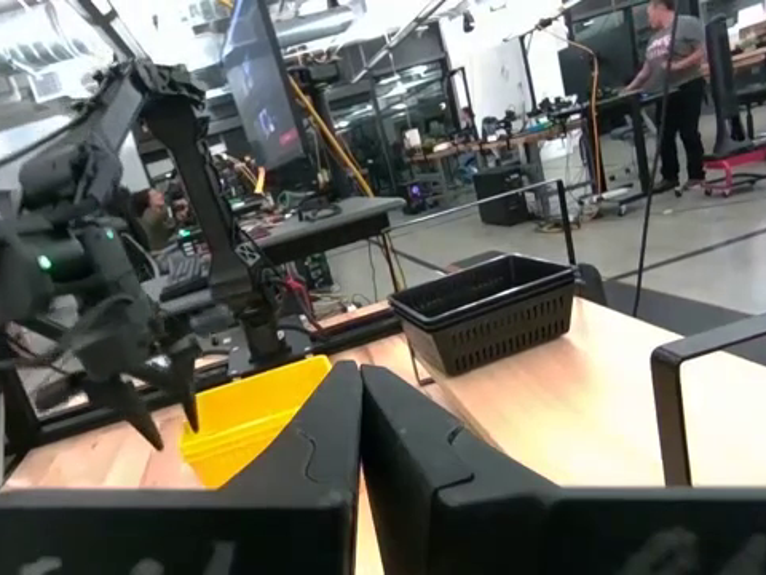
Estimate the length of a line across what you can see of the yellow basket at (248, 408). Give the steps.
Actual span ≈ 15.8 cm
Edge pixels: (186, 462), (300, 361)
Apparent span = √((300 − 186)² + (462 − 361)²) = 152 px
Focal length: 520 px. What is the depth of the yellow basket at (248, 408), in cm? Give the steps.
Depth = focal length × actual span / apparent span = 520 × 15.8 / 152 = 54.1 cm
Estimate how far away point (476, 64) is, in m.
4.26
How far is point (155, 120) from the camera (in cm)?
65.7
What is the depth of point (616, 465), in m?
0.35
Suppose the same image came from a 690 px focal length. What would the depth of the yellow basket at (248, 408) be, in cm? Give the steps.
Depth = focal length × actual span / apparent span = 690 × 15.8 / 152 = 71.7 cm
